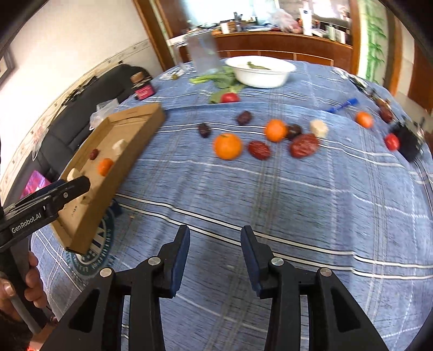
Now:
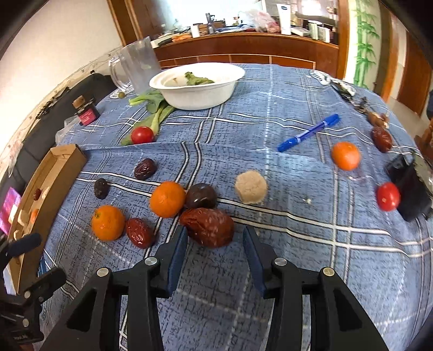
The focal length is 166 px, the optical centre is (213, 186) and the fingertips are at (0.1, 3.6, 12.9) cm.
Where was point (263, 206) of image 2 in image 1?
[325, 138]
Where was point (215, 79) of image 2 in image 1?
[271, 68]
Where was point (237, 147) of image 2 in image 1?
[304, 108]
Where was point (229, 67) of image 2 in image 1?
[280, 61]
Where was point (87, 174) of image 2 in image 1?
[172, 127]
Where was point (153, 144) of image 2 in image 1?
[246, 102]
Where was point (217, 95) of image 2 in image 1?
[279, 79]
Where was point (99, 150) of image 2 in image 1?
[183, 109]
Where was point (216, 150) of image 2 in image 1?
[293, 109]
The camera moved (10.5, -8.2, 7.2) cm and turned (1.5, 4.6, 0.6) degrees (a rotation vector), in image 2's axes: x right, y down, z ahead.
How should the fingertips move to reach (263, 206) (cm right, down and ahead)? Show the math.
In image 1: (325, 138)
Lens distortion: too large to triangulate
Depth ≈ 13.7 cm
Right of the camera = (x − centre x) × depth ÷ focal length = (263 − 213) × 13.7 ÷ 166 = 4.1 cm
Down from the camera = (y − centre y) × depth ÷ focal length = (206 − 186) × 13.7 ÷ 166 = 1.7 cm
Offset = (right, down, depth) − fingertips = (4.1, 1.7, 13.7) − (0.1, 3.6, 12.9) = (4.0, -1.9, 0.8) cm
Would closing now pinch that exact spot? maybe
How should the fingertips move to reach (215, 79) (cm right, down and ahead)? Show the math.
In image 1: (271, 68)
Lens distortion: too large to triangulate
Depth ≈ 25.0 cm
Right of the camera ≈ 0.3 cm
Down from the camera ≈ -18.9 cm
Offset = (right, down, depth) − fingertips = (0.3, -18.9, 25.0) − (0.1, 3.6, 12.9) = (0.2, -22.5, 12.1) cm
Would closing now pinch that exact spot? no
